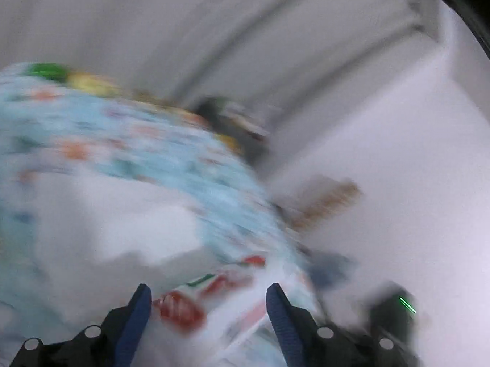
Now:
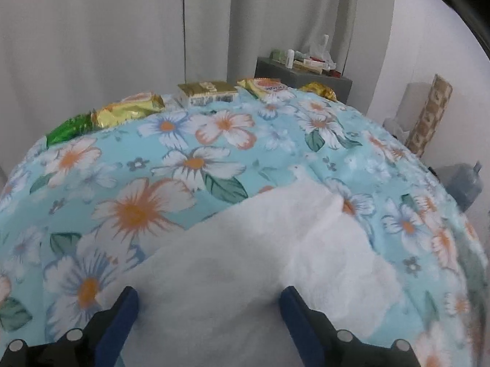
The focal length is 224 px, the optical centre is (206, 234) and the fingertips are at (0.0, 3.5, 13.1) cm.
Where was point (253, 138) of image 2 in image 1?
[159, 148]
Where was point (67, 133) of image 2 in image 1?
[49, 73]
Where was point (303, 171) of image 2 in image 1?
[176, 181]
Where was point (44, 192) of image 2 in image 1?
[18, 106]
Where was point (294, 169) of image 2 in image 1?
[171, 176]
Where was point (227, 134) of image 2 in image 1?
[146, 137]
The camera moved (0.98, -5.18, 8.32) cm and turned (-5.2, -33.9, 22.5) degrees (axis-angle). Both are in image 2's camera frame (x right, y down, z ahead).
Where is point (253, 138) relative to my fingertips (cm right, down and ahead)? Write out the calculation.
Same point in image 1: (159, 148)
Lens distortion: too large to triangulate
Estimated depth ~ 19.4 cm
Right of the camera ~ 4.5 cm
Down from the camera ~ -9.1 cm
From the fingertips = (right, down, depth) - fingertips = (4.5, -9.1, 19.4) - (0.0, 3.5, 13.1) = (4.5, -12.6, 6.3) cm
Between the fingers? no
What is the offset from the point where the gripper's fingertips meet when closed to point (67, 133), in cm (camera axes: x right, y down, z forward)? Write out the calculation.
Same point in image 1: (49, 73)
Lens distortion: too large to triangulate
Estimated depth ~ 22.2 cm
Right of the camera ~ -17.6 cm
Down from the camera ~ -12.9 cm
From the fingertips = (right, down, depth) - fingertips = (-17.6, -12.9, 22.2) - (0.0, 3.5, 13.1) = (-17.6, -16.4, 9.1) cm
Between the fingers? no
